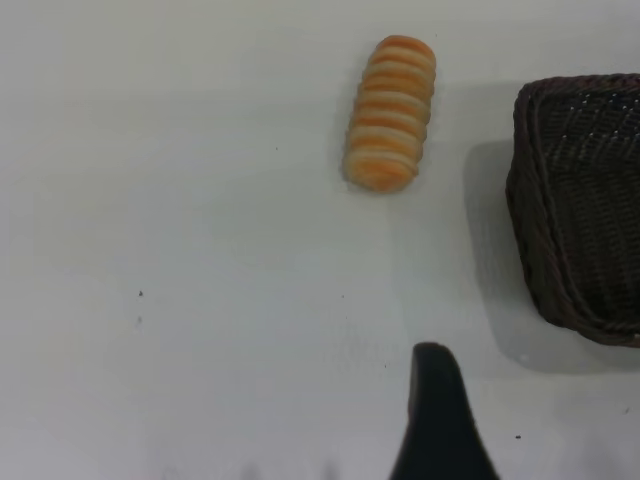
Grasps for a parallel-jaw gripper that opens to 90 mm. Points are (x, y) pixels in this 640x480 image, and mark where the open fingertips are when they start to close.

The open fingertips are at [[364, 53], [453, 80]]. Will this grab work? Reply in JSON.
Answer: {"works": false, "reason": "off_balance"}

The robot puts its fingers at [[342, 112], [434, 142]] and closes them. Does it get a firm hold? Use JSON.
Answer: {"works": true}

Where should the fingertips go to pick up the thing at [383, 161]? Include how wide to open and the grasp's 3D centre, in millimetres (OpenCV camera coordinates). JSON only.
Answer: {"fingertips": [[341, 106], [438, 130]], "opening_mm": 87, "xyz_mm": [55, -113, 537]}

